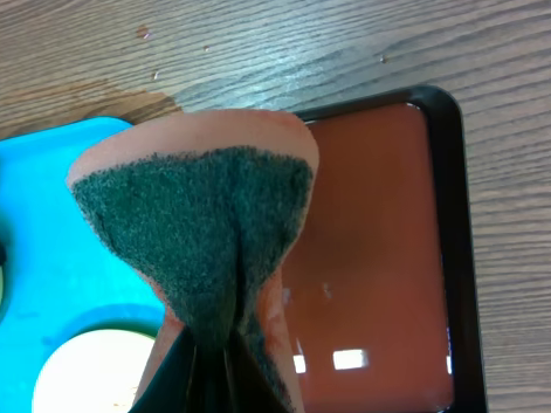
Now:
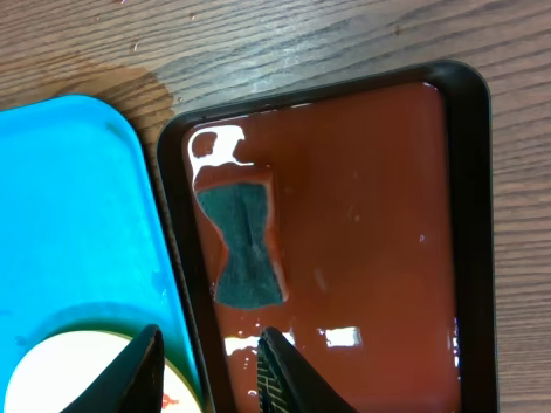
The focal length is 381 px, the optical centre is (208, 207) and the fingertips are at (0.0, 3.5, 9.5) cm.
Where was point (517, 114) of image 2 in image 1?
[491, 130]
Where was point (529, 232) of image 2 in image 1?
[508, 234]
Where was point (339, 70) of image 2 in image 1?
[334, 94]
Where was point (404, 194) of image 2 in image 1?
[395, 203]
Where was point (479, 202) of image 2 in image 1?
[459, 208]
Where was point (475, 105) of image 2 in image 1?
[450, 123]
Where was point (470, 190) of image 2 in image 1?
[451, 197]
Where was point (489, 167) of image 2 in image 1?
[465, 177]
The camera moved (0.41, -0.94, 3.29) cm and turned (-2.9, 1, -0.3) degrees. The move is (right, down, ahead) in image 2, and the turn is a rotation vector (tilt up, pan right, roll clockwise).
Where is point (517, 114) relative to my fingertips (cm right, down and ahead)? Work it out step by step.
In image 1: (491, 130)
Lens distortion: small
Corrected for the turn = (491, 130) rotated by (2.9, -1, 0.3) degrees = (484, 112)
Shift in x = 484 - 517 = -33 px
Pixels from centre = 484 - 208 = 276 px
Depth = (focal length * move right - pixels from centre * move ahead) / shift = (381 * 0.41 - 276 * 3.29) / (-33) = (156.21 - 908.04) / (-33) = -751.83 / (-33) = 22.8 cm
Right of the camera: about 18.8 cm
Down from the camera: about -5.7 cm
Offset = (right, down, depth) - fingertips = (18.8, -5.7, 22.8) - (0.0, 3.5, 9.5) = (18.8, -9.2, 13.3) cm
Would closing now pinch that exact spot? no
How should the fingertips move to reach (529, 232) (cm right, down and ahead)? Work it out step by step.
In image 1: (508, 234)
Lens distortion: small
Corrected for the turn = (508, 234) rotated by (2.9, -1, 0.3) degrees = (497, 216)
Shift in x = 497 - 529 = -32 px
Pixels from centre = 497 - 208 = 289 px
Depth = (focal length * move right - pixels from centre * move ahead) / shift = (381 * 0.41 - 289 * 3.29) / (-32) = (156.21 - 950.81) / (-32) = -794.6 / (-32) = 24.8 cm
Right of the camera: about 21.2 cm
Down from the camera: about 1.6 cm
Offset = (right, down, depth) - fingertips = (21.2, 1.6, 24.8) - (0.0, 3.5, 9.5) = (21.2, -1.9, 15.3) cm
Would closing now pinch that exact spot? no
